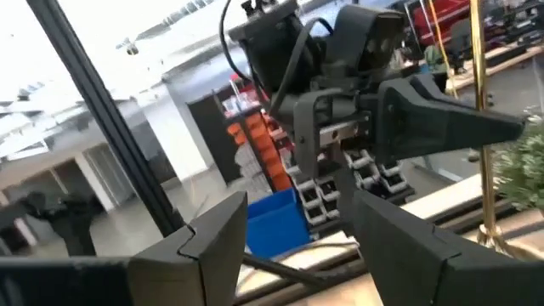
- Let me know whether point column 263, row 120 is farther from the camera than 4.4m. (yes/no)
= No
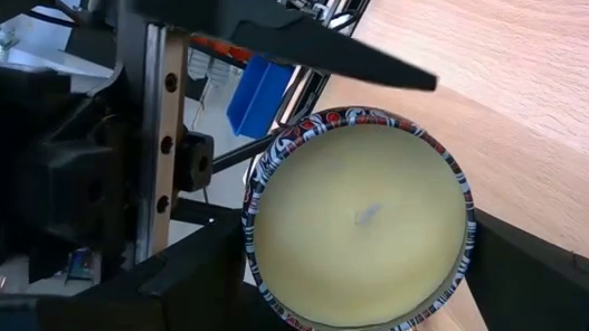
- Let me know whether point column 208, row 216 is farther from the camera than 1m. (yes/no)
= No
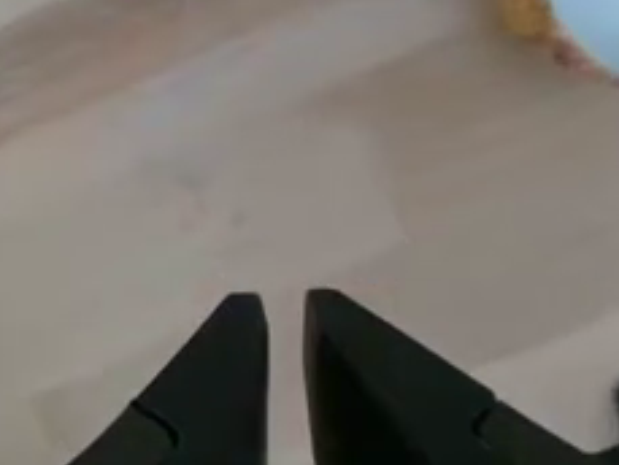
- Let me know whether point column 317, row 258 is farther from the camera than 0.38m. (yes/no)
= No
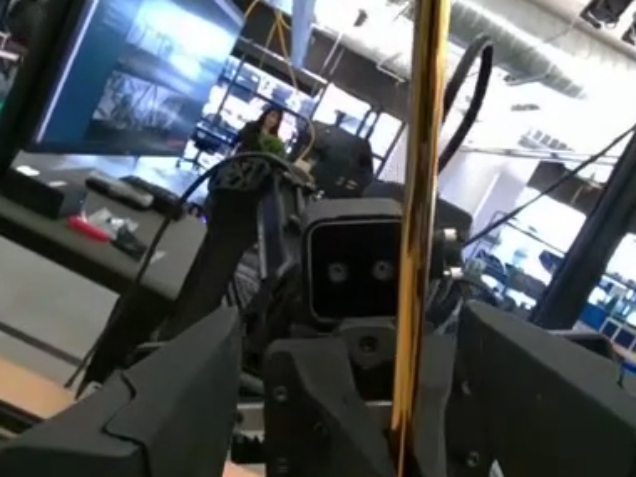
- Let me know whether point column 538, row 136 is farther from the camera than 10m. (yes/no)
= No
